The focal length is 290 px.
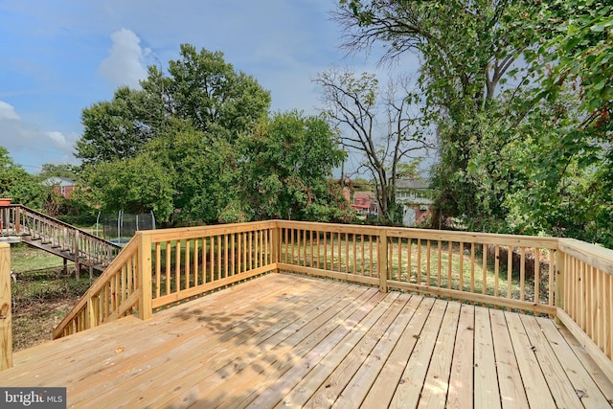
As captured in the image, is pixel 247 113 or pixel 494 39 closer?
pixel 494 39

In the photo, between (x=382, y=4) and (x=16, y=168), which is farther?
(x=16, y=168)

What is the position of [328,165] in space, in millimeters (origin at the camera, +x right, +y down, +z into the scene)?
(682, -1244, 9219)

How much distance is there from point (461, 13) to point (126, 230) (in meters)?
12.0

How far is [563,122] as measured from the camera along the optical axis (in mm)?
3027

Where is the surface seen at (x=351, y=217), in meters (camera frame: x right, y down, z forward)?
(1.46, 0.44, 9.57)

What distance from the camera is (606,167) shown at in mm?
3059

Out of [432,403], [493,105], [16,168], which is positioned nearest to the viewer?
[432,403]

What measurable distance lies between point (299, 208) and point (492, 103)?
6.17m

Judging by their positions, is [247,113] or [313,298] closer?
[313,298]

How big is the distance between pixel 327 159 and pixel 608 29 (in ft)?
23.8

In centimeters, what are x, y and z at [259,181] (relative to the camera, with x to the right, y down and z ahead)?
(-145, -70, 892)

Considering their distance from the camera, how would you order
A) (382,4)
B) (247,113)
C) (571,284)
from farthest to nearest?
(247,113), (382,4), (571,284)

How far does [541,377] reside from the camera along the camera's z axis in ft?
6.76

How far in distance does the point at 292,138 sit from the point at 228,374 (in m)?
7.26

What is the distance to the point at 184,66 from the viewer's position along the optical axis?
23.0 metres

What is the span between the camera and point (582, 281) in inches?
98.3

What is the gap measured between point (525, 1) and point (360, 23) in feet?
12.1

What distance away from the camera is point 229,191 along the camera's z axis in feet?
29.5

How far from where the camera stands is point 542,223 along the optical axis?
12.8 feet

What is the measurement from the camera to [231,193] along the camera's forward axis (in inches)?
350

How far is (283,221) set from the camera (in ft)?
16.4

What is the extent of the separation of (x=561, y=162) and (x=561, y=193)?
2.76m
